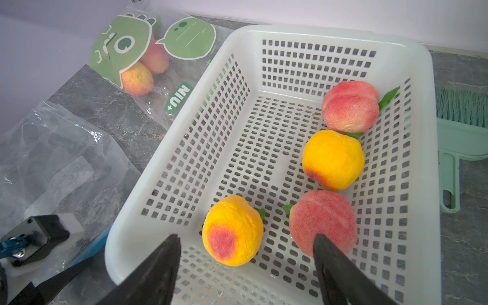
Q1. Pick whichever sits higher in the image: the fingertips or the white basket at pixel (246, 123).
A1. the white basket at pixel (246, 123)

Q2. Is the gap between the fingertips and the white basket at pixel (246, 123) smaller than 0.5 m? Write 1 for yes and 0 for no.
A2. 1

